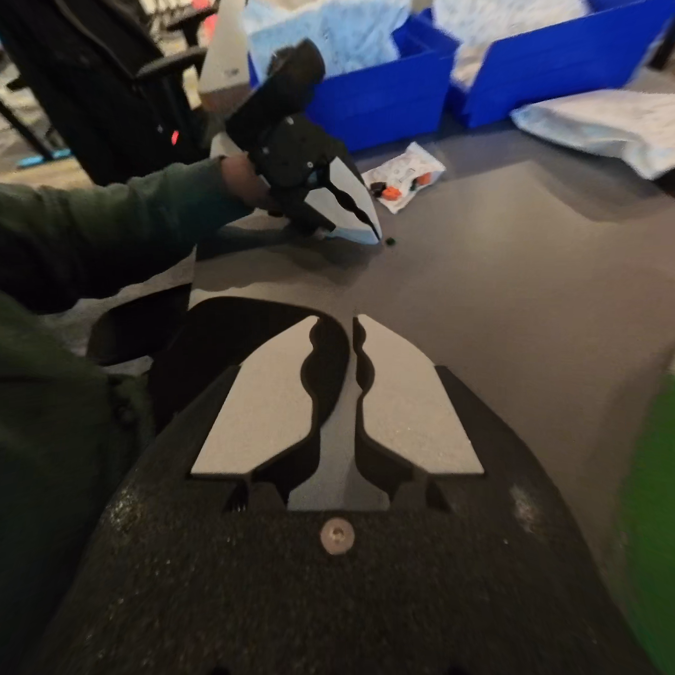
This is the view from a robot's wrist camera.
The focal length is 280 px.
What distance separates the point at (93, 599) from the camera? Roughly 4.5 cm.
Given the point at (163, 401) and the point at (45, 206), return the one closer to the camera. The point at (163, 401).
Work out which of the point at (616, 247) and the point at (209, 13) is closer to the camera. The point at (616, 247).
how far away is the point at (93, 599) from the point at (209, 13) Roughly 166.9 cm.
Tell me how far into the scene the point at (522, 129) sits, measured from the camera. Roughly 42.6 cm.
Where along the depth axis is the point at (635, 516), counting from the camera? Roughly 17.5 cm.
Find the real distance, not the image one, between the point at (635, 516) and the point at (522, 129). Roughly 50.1 cm.
